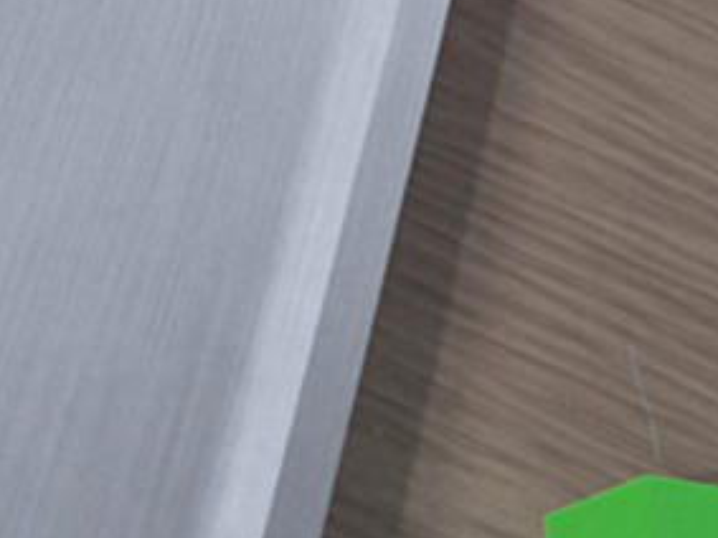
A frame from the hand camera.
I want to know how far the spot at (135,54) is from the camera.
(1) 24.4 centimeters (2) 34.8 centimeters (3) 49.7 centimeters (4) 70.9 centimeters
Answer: 1
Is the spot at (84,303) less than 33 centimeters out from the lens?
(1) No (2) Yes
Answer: 2
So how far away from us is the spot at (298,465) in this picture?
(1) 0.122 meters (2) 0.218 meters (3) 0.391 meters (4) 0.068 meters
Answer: 2
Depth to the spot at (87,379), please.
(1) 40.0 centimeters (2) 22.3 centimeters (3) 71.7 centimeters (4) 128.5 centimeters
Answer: 2
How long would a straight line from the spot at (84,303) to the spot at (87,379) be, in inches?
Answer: 0.4 inches
